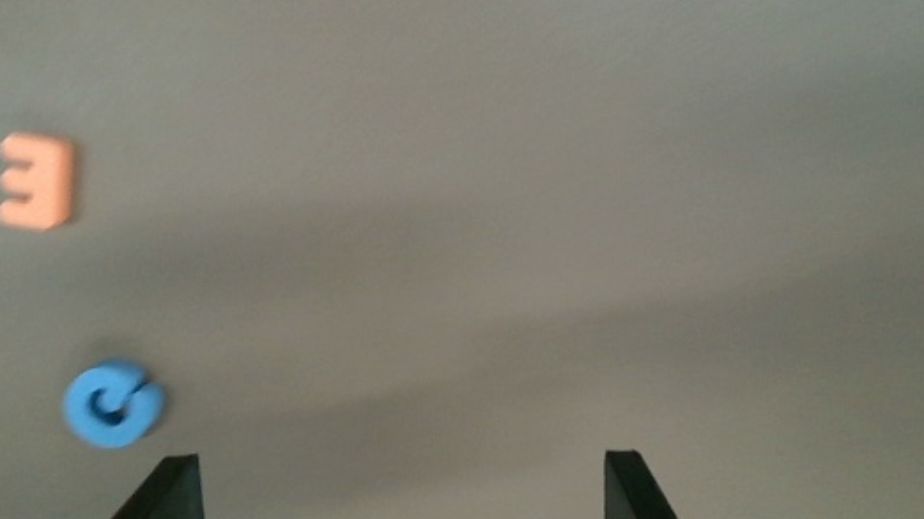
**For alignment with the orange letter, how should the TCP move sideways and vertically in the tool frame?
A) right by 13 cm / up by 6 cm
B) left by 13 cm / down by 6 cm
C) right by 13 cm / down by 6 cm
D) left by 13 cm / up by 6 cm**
D

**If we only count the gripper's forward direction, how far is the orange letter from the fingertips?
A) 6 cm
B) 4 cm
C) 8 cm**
C

